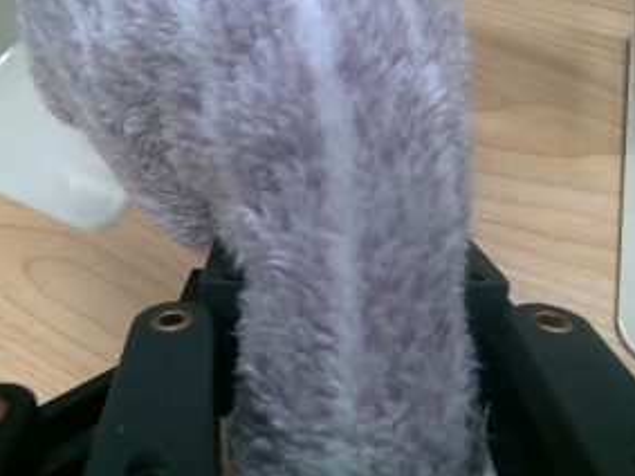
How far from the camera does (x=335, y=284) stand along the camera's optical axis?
2.57 inches

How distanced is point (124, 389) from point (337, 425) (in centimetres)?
2.7

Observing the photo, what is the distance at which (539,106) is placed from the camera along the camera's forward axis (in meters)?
0.17

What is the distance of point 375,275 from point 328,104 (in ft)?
0.08

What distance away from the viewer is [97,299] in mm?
131

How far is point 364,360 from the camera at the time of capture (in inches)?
2.55

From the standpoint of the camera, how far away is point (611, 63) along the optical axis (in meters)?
0.18

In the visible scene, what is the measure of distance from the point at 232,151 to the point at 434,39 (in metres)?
0.03

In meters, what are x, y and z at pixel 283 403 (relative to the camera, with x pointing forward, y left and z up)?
(0.067, 0.005, -0.023)

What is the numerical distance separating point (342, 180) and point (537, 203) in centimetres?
10.4

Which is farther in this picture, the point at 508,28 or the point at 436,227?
the point at 508,28

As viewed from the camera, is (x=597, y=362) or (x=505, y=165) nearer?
(x=597, y=362)

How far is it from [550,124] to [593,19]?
0.06 meters

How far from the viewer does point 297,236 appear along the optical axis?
0.07 metres

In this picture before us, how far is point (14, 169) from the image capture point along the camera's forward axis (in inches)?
6.02

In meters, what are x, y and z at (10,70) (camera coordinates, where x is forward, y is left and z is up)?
(0.177, 0.117, 0.063)

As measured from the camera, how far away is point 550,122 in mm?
166

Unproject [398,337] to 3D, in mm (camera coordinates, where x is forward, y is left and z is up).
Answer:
(66, -11, -13)

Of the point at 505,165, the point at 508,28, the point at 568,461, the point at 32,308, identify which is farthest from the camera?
the point at 508,28

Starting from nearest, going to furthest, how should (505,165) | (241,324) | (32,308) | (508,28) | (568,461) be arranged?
1. (568,461)
2. (241,324)
3. (32,308)
4. (505,165)
5. (508,28)

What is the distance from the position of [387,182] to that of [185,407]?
3.8cm

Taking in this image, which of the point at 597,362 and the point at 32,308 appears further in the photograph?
the point at 32,308

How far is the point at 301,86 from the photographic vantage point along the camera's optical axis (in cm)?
6.4
